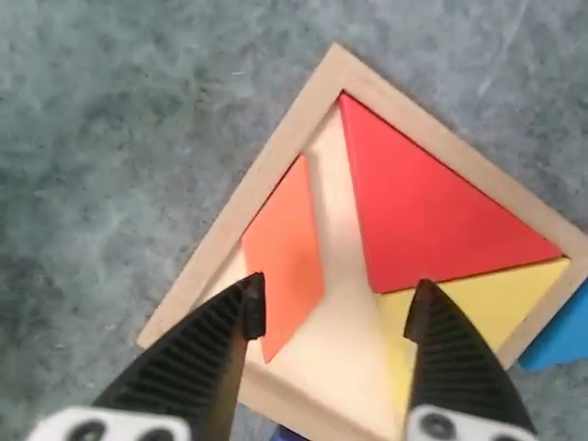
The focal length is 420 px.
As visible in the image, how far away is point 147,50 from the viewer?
138 mm

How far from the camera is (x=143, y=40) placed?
5.42 inches

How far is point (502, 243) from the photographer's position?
145 millimetres

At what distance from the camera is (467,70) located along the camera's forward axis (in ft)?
0.466

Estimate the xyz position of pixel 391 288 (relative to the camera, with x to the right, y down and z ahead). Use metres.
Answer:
(0.036, 0.026, 0.147)

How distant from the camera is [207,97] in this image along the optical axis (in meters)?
0.142

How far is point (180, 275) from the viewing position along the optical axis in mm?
154

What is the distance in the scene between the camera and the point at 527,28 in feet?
0.458

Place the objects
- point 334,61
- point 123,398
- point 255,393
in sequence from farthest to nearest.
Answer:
point 255,393
point 334,61
point 123,398

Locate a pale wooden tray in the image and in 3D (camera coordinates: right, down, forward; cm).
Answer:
[264, 175], at (-0.8, -1.3, 13.9)

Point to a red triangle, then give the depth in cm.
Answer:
[423,211], 14.2 cm

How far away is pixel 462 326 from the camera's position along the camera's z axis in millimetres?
101

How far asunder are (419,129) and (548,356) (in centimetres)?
9.9

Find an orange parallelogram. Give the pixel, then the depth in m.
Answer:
[286, 253], 0.146 m

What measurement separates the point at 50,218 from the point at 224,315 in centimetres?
8.5

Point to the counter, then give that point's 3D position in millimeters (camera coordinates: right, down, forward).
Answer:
(102, 138), at (-64, -27, 144)

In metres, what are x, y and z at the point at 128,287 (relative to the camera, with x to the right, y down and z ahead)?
(-0.060, 0.026, 0.155)

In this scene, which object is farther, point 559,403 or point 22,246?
point 559,403

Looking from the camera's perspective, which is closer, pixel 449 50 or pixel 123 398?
pixel 123 398

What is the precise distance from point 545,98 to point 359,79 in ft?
0.219

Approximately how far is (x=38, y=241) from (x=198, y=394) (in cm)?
10.3
